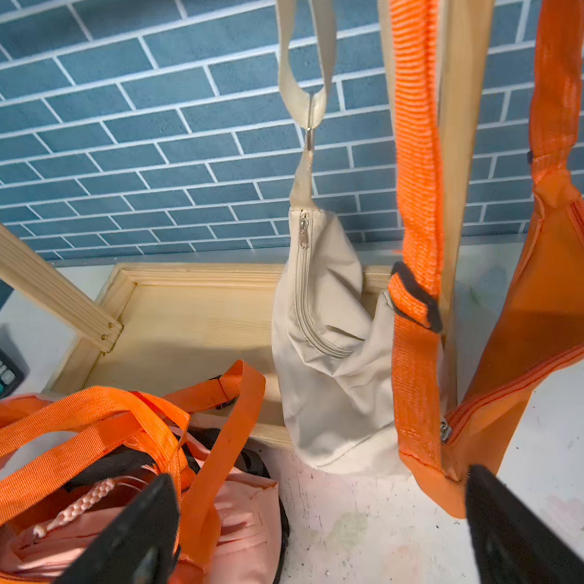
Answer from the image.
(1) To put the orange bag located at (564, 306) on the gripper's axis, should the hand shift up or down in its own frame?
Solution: Down
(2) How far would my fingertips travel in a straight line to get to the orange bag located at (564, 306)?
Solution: Approx. 29.9 centimetres
